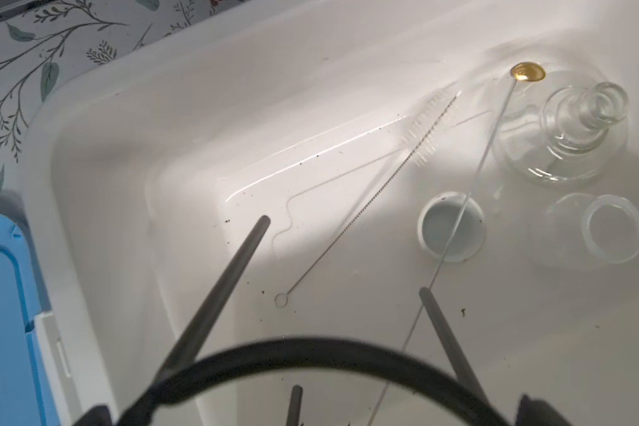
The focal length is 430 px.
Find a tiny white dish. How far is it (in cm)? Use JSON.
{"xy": [430, 237], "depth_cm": 28.4}
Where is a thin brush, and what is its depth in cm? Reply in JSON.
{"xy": [363, 210], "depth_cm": 31.8}
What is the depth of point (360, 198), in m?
0.322
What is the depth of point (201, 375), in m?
0.072
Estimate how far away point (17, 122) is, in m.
0.348
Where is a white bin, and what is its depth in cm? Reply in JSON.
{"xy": [46, 170], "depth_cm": 16.1}
